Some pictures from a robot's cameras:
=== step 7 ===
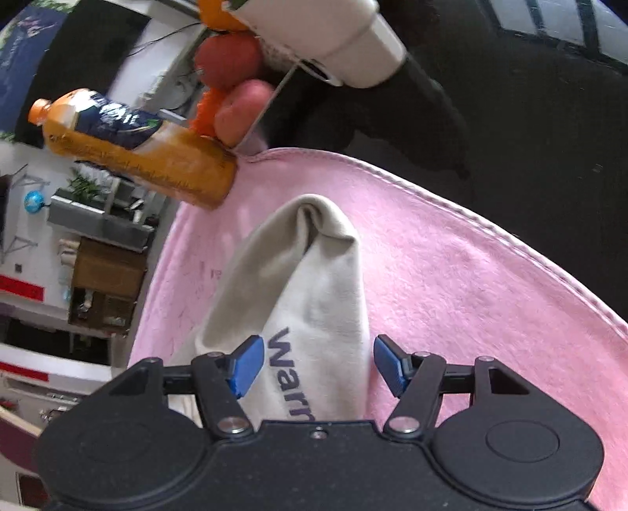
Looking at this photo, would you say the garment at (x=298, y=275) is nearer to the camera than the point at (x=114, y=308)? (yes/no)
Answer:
yes
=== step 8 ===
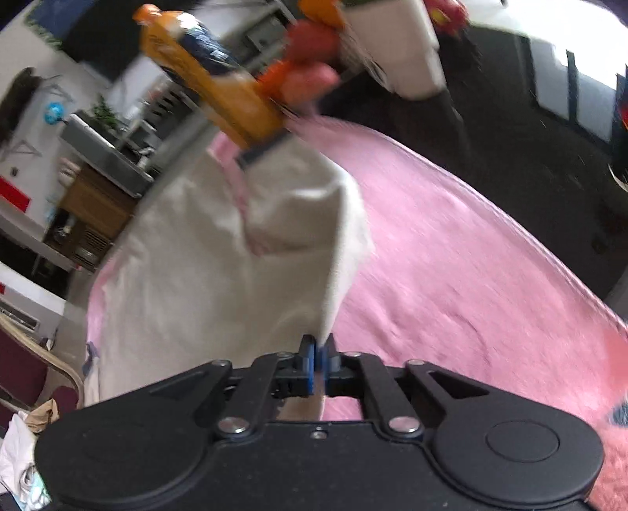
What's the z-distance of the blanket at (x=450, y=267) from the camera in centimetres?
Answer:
23 centimetres
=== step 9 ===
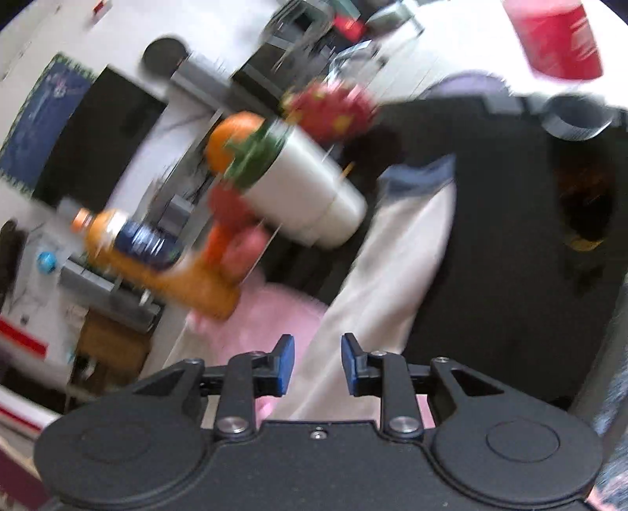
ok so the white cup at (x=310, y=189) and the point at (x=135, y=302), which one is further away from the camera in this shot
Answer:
the point at (x=135, y=302)
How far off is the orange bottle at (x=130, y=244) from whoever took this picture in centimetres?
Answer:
34 centimetres
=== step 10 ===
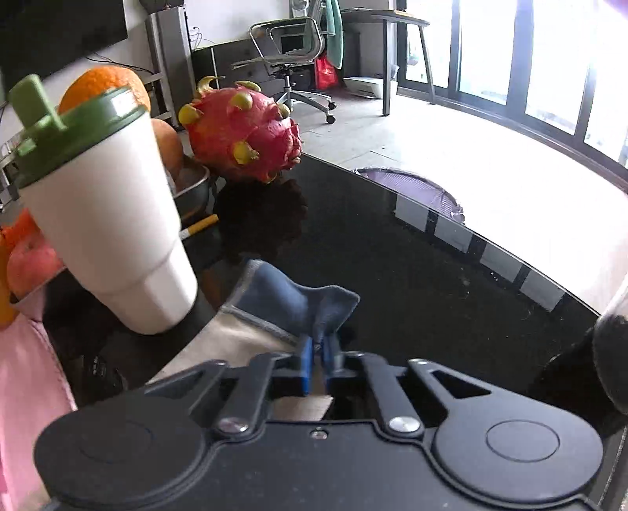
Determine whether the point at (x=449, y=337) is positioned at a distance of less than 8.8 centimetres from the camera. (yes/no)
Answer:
no
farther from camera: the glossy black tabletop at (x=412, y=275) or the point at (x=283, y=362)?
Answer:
the glossy black tabletop at (x=412, y=275)
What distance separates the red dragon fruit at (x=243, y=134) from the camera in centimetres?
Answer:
24 centimetres
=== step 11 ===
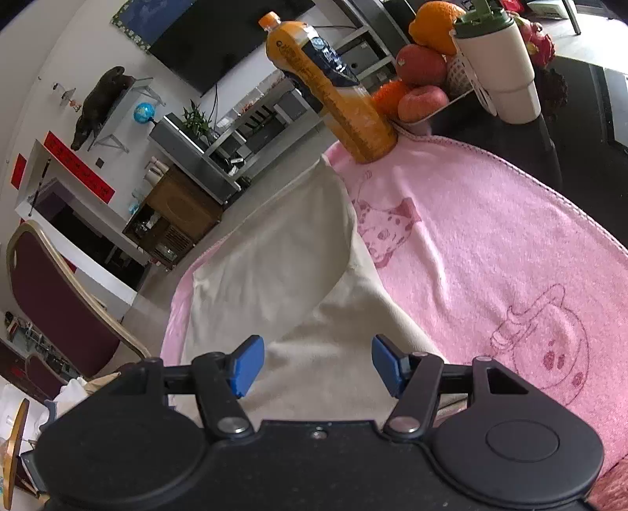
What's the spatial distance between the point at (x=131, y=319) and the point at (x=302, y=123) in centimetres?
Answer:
273 centimetres
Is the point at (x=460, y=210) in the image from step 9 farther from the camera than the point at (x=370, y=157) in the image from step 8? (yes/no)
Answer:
no
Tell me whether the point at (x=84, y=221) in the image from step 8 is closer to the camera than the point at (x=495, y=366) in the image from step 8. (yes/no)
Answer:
no
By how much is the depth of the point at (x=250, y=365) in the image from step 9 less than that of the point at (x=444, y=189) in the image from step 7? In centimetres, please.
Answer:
7 centimetres
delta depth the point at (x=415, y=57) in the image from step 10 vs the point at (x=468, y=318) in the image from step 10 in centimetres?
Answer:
201 centimetres
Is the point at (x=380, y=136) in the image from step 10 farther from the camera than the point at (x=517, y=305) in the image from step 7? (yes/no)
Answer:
yes
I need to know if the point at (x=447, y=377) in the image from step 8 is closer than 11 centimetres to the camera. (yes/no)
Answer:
yes
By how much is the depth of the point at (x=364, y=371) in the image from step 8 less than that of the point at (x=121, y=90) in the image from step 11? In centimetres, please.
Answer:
150 centimetres
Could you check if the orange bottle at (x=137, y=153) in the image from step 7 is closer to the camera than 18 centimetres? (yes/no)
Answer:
no
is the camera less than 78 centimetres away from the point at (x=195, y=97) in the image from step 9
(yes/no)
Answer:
no
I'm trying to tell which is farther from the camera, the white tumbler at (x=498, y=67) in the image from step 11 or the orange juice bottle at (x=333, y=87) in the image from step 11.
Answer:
the orange juice bottle
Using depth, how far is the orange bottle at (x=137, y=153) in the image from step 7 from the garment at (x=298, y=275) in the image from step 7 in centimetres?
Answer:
26 centimetres
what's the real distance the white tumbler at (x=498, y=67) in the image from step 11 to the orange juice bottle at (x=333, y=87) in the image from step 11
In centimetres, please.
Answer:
23 centimetres
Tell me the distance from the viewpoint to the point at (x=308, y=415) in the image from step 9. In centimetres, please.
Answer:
24 centimetres
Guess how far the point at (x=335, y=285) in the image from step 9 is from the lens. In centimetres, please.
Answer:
31 centimetres
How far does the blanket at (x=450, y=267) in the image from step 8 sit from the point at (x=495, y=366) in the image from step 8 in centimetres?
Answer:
9 centimetres
